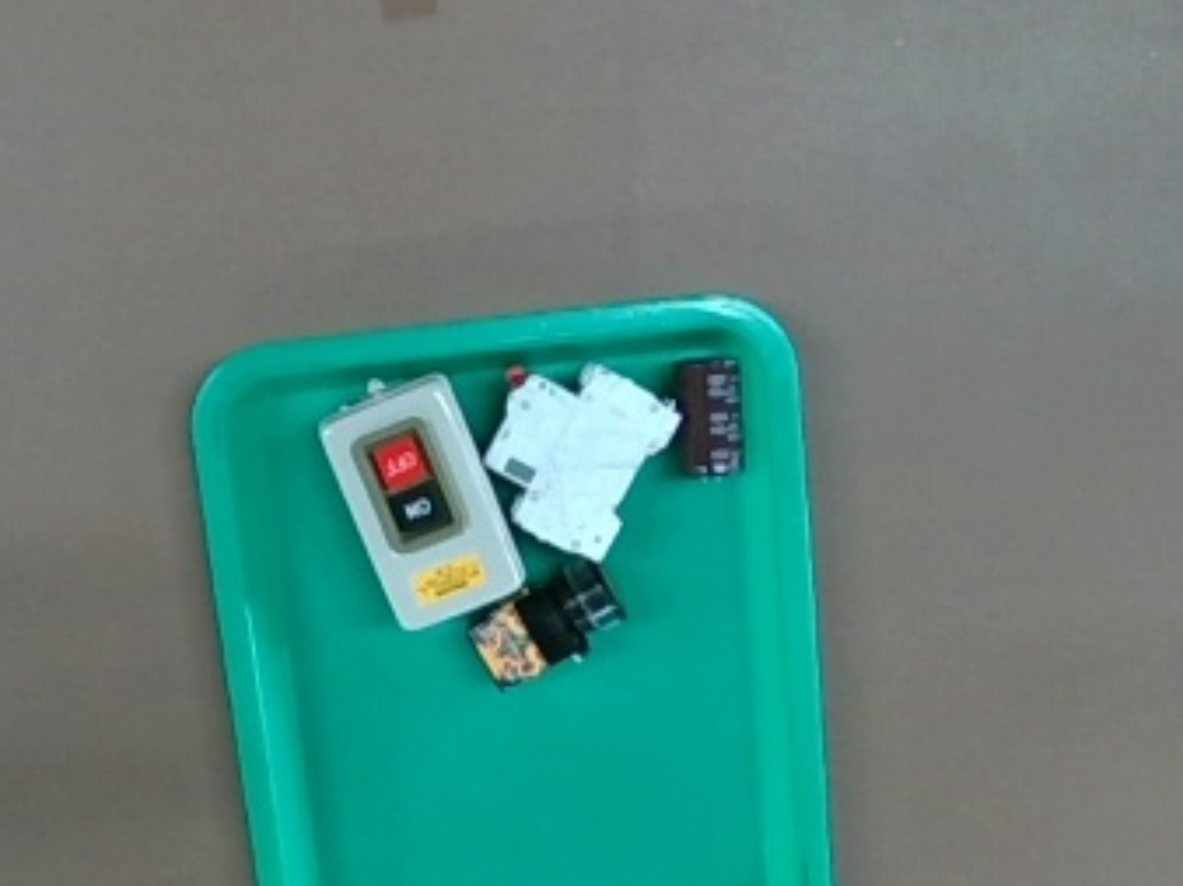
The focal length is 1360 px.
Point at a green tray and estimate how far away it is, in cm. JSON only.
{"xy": [572, 849], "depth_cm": 65.0}
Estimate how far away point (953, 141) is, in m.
0.590
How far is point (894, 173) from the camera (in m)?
0.593
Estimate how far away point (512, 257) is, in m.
0.600
